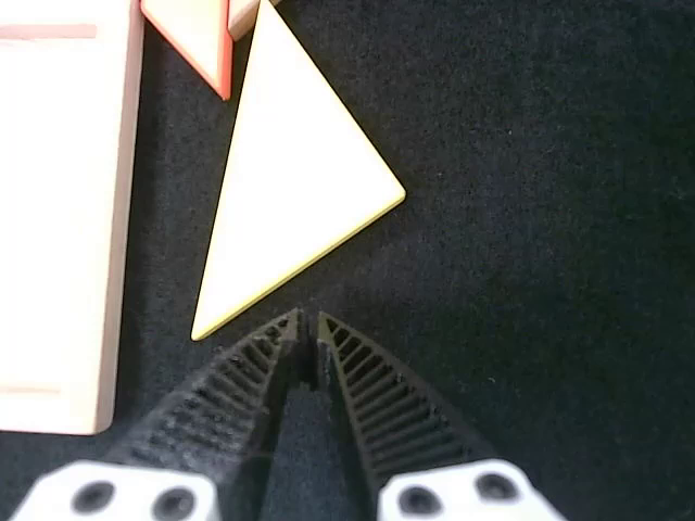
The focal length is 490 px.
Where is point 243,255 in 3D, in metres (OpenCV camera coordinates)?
(-0.025, 0.001, 0.126)

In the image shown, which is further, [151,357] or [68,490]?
[151,357]

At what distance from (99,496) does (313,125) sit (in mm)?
92

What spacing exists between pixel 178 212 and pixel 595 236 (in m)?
0.11

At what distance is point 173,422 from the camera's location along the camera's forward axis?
0.09 meters

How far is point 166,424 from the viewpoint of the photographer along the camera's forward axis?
0.09 metres

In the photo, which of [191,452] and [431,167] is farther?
[431,167]

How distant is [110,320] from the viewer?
0.13 metres

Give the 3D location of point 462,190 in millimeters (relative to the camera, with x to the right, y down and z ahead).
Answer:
(31, -16, 129)

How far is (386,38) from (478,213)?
5.4 cm

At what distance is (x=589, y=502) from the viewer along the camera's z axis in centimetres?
12.0

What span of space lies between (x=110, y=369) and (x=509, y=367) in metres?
0.10

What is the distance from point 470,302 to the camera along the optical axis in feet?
0.41

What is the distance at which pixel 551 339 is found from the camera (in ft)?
0.41

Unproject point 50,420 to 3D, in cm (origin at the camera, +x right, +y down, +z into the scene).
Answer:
(-7.3, 4.2, 12.5)

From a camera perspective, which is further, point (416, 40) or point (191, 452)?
point (416, 40)

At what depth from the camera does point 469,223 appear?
12.8cm

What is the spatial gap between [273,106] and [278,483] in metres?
0.10

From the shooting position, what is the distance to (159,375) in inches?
5.18

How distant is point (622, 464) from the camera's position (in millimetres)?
120

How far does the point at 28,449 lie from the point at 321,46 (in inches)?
5.32
